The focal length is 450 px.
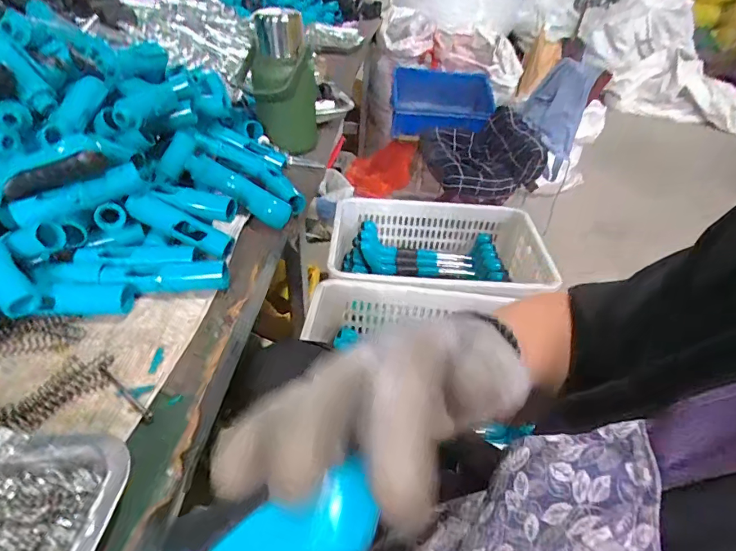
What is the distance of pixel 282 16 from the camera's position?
629mm

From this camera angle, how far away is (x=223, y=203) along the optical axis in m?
0.514

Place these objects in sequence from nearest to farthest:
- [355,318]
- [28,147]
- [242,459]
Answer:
[242,459], [28,147], [355,318]

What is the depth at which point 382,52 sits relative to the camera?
1.762m

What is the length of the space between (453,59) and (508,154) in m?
0.721

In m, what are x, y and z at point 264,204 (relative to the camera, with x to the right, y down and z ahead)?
(-0.130, -0.089, 0.562)

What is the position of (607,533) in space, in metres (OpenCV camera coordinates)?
(0.097, 0.104, 0.180)

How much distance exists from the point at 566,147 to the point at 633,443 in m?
1.242

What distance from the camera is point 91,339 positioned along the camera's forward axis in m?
0.407

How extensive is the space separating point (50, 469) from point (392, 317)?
0.734 meters

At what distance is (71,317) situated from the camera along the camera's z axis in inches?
16.62

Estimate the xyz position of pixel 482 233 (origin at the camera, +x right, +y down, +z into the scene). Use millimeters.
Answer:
(322, -120, 1255)

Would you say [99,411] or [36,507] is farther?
[99,411]

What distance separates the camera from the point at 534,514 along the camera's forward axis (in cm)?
21.4

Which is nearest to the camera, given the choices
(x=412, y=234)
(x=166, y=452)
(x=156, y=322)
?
(x=166, y=452)

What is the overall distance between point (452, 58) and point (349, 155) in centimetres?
59.0

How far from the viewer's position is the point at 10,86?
45.2cm

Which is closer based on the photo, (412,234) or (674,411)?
(674,411)

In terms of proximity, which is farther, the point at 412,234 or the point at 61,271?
the point at 412,234

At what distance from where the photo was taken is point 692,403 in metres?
0.184

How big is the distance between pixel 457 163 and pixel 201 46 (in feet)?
2.430

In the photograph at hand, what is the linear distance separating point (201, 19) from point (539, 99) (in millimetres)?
985

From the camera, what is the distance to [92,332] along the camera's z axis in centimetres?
41.3
